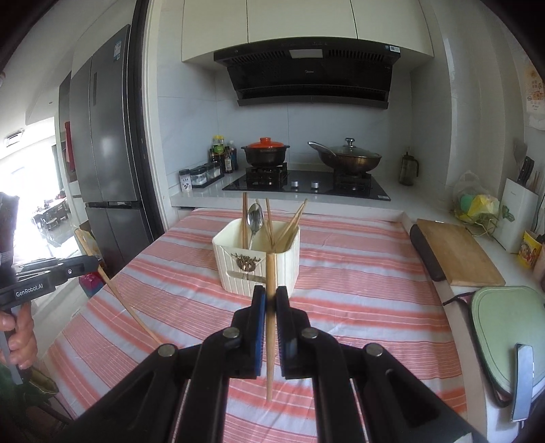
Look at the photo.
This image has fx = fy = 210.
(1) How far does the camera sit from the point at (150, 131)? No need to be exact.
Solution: 723 millimeters
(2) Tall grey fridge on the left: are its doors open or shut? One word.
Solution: Shut
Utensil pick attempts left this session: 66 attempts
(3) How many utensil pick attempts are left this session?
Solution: There are 66 attempts left this session.
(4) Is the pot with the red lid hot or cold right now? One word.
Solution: Unknown
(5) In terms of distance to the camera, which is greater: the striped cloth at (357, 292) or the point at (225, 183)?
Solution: the point at (225, 183)
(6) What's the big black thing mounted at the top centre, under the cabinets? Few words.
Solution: a range hood
